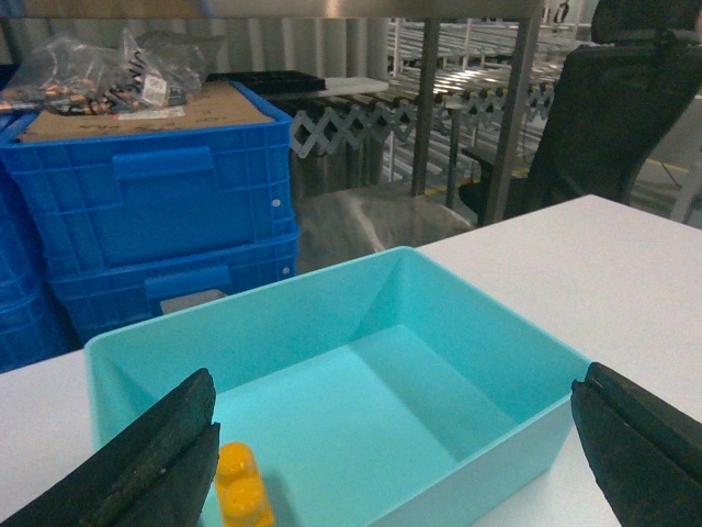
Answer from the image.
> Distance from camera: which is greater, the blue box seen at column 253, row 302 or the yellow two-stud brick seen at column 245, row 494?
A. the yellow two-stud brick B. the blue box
B
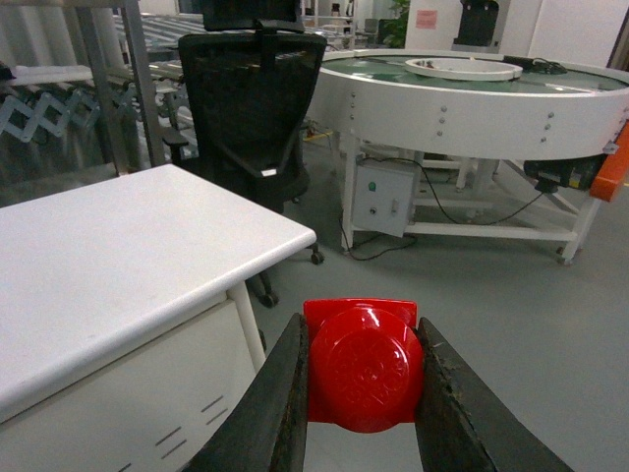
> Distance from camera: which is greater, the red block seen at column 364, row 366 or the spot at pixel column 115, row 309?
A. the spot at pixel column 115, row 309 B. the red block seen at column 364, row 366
A
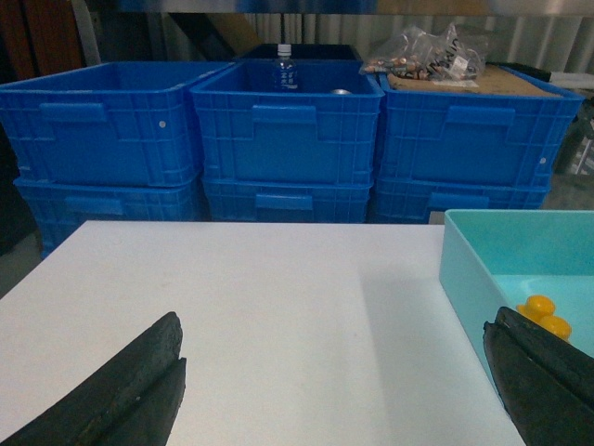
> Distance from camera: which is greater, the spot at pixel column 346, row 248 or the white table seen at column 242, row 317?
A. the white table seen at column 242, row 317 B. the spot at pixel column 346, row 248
B
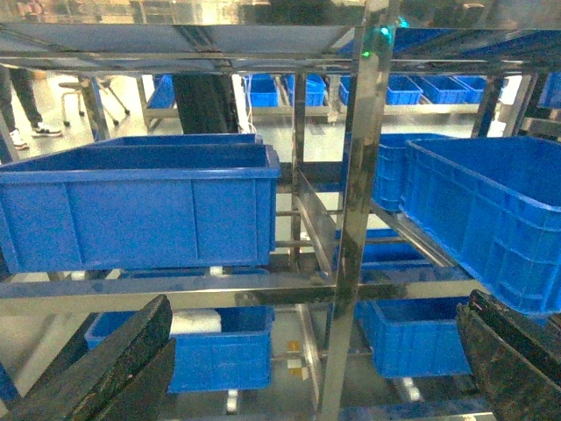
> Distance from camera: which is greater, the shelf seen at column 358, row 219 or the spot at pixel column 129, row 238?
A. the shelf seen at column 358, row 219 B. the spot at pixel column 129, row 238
B
